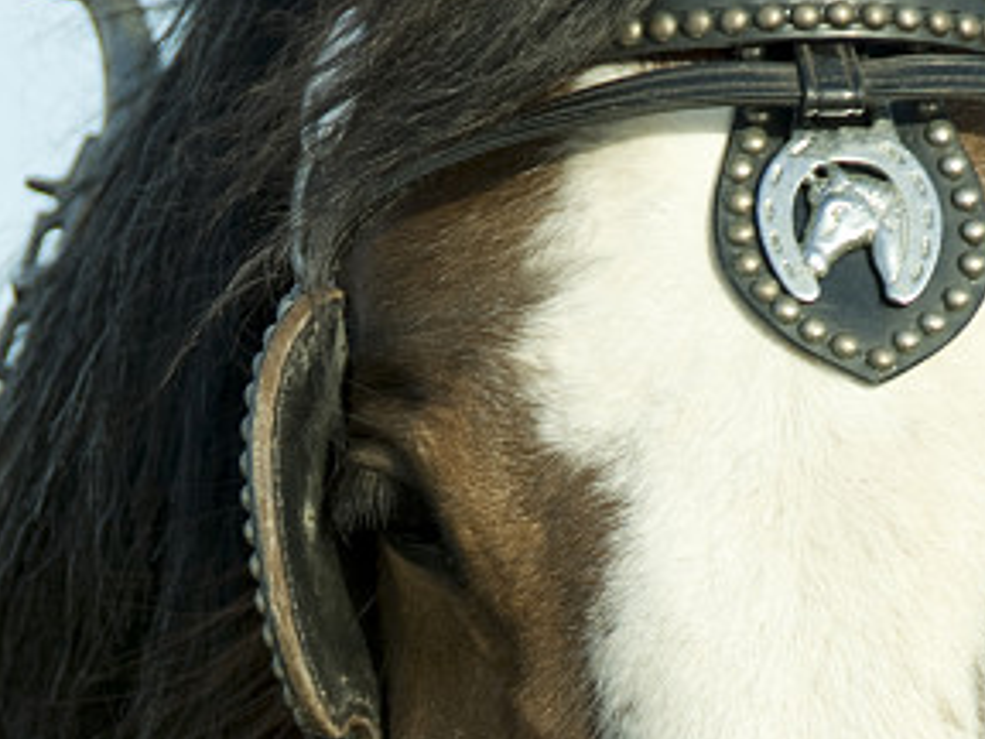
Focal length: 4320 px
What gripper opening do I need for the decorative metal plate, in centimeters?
7.8 centimeters.

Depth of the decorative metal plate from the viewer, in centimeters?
115.4 centimeters.

